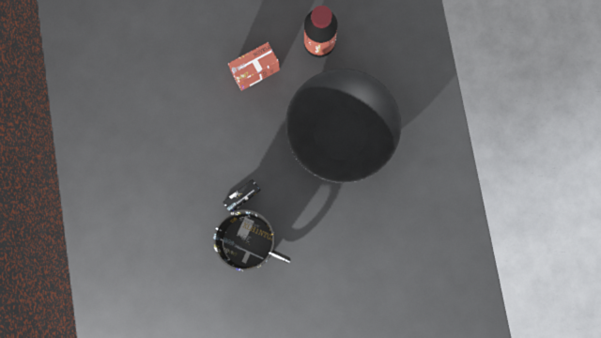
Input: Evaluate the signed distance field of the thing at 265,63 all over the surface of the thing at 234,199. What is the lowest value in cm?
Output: 14.8
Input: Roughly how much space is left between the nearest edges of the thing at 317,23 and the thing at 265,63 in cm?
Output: 5.5
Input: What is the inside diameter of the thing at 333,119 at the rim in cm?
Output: 17.3
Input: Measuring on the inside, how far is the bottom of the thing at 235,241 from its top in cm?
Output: 7.6
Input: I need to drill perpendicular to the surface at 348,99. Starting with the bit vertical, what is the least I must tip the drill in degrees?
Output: 38
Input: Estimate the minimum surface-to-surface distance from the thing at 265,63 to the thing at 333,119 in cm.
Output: 5.9
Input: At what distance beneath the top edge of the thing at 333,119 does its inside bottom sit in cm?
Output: 6.9
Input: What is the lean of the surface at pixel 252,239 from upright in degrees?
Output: 90
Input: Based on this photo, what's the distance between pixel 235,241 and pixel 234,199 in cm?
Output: 6.7
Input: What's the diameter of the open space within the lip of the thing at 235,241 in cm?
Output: 8.4
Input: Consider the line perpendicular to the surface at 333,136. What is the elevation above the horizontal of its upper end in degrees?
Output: 90
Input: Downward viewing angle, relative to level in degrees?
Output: 82
